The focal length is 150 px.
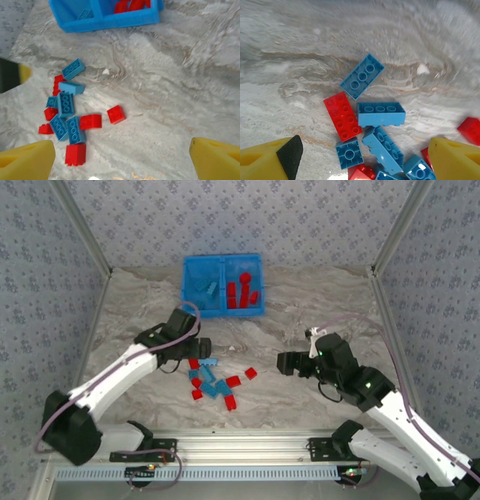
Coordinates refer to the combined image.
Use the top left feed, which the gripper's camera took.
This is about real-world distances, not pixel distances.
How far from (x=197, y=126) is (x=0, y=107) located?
0.631 m

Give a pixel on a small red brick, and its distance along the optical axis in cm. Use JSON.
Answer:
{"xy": [116, 114], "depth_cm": 31.6}

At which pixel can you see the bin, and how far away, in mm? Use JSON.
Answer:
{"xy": [108, 22], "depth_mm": 386}

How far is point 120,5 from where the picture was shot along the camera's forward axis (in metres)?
0.416

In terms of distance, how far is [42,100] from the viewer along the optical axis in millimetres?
450

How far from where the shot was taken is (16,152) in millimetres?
74

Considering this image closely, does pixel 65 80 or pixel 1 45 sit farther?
pixel 1 45

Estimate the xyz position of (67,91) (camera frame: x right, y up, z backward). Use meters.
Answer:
(-0.140, -0.003, -0.383)

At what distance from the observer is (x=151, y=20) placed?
13.65 inches

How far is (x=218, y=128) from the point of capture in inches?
9.86

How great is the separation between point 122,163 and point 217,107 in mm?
210

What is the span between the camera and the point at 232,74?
10.63 inches

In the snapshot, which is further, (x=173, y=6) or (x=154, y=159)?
(x=173, y=6)

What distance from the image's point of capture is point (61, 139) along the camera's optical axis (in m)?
0.347

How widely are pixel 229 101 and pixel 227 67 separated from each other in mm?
69

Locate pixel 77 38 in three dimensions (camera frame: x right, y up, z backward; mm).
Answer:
(-143, 172, -485)

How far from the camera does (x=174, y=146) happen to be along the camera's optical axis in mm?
267

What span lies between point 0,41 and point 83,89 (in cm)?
55.5

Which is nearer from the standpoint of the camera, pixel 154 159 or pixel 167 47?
pixel 154 159
